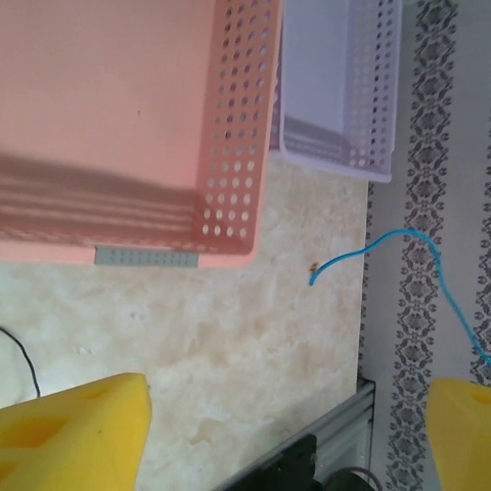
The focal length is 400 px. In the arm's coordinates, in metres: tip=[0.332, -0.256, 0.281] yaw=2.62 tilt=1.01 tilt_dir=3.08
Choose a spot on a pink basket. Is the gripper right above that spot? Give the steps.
Pink basket: at (109, 123)
Going straight down, the gripper lands: left of the image
Offset right in the image: about 0.108 m
Offset up in the image: about 0.117 m
Image right, in the arm's axes = (cos(yaw), sin(yaw)) = (cos(2.62), sin(2.62)) = (-0.867, 0.498)
Image up, in the arm's axes = (-sin(yaw), cos(yaw)) = (-0.498, -0.867)
Move = offset right * image right + offset up * image up = 0.108 * (-0.867, 0.498) + 0.117 * (-0.498, -0.867) = (-0.152, -0.048) m
New position = tip + move = (0.332, -0.256) + (-0.152, -0.048) = (0.180, -0.304) m
Distance to move = sqrt((-0.152)^2 + (-0.048)^2) = 0.159 m
Lined up (within 0.02 m)? 0.159 >= 0.02, so no
